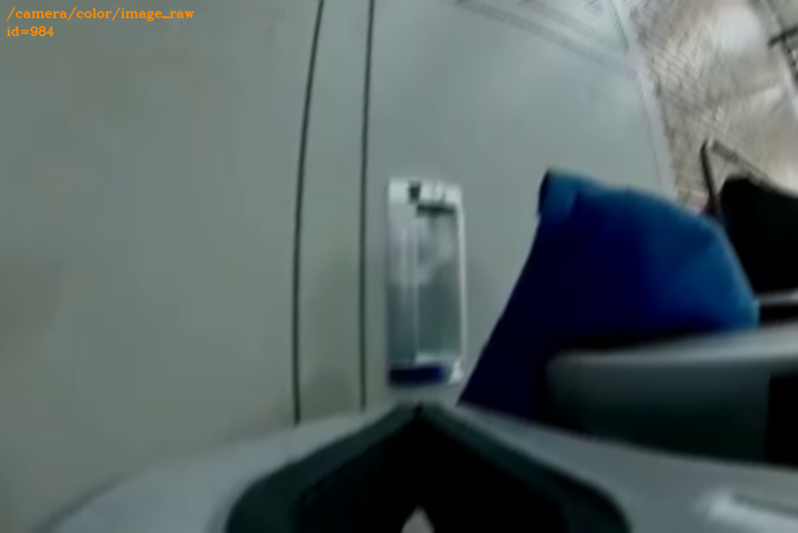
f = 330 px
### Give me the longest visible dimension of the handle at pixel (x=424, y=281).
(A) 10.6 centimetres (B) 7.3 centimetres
A

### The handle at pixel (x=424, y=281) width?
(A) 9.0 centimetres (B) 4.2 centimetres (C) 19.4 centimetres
B

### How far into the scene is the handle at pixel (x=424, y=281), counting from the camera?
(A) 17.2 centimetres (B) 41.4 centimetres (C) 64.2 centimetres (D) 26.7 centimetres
A

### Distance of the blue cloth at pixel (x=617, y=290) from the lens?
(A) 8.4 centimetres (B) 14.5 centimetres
A

